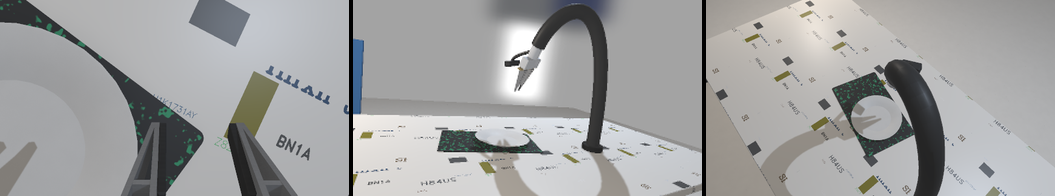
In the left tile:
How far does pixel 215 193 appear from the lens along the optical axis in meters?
0.33

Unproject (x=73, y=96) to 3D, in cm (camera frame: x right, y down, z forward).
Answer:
(-8.9, -0.1, 28.2)

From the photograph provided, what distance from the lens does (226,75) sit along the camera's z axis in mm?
320

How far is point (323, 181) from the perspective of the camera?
1.150 ft

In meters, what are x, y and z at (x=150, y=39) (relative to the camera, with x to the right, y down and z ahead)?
(-0.022, -0.055, 0.303)

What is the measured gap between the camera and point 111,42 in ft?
0.97

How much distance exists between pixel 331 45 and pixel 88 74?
0.814 feet

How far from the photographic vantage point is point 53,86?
280 mm

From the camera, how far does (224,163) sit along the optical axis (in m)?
0.33

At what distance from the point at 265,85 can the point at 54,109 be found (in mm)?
205

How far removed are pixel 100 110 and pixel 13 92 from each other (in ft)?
0.25

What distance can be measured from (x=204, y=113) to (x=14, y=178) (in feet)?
0.61

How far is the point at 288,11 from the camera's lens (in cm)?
32.9

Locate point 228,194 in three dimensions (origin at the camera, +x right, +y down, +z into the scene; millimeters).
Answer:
(55, 99, 329)

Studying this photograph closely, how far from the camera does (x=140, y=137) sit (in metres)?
0.30

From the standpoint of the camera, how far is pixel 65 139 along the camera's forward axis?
28.7 centimetres
